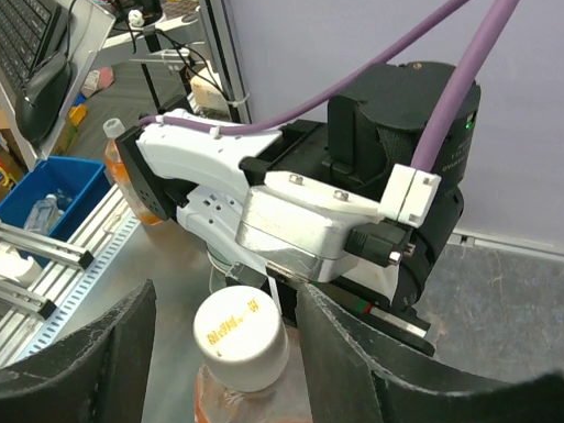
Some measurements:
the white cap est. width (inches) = 1.1
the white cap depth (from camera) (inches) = 5.3
